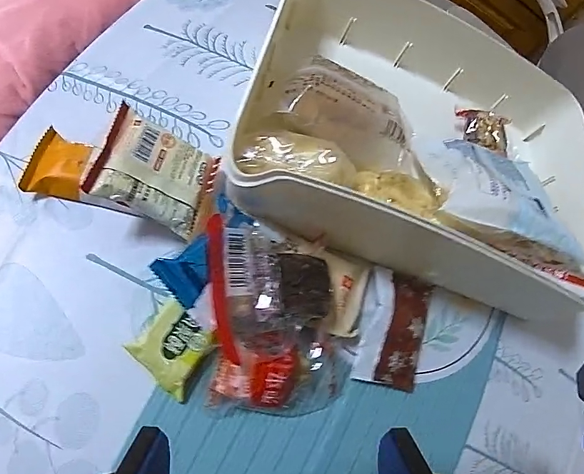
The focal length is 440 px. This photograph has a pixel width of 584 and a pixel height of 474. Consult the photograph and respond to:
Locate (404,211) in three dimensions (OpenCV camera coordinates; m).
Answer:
(0.059, -0.015, 0.230)

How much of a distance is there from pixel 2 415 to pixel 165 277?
142 millimetres

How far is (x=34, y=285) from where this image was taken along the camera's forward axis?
0.837 feet

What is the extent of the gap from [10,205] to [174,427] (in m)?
0.196

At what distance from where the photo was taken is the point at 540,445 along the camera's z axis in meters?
0.311

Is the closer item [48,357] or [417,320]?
[48,357]

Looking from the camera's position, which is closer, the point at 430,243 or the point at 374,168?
the point at 430,243

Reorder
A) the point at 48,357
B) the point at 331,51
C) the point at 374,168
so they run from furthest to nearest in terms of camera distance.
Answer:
1. the point at 331,51
2. the point at 374,168
3. the point at 48,357

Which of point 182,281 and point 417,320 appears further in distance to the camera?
point 417,320

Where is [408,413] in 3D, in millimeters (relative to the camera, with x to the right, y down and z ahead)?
(85, 123, 290)

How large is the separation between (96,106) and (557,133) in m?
0.433

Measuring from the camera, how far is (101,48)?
34.1 cm

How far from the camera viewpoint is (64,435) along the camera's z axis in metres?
0.225

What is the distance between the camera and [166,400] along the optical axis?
9.88 inches

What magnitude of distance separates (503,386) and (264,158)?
26.0cm

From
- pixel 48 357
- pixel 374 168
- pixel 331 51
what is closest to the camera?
pixel 48 357

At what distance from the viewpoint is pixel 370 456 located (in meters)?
0.271

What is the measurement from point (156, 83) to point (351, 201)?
210 mm

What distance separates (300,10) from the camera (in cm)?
37.5

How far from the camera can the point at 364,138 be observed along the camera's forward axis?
300 millimetres

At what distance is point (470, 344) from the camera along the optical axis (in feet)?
1.066

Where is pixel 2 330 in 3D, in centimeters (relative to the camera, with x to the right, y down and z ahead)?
(-18.8, 5.2, 23.8)

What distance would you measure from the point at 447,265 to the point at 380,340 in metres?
0.071
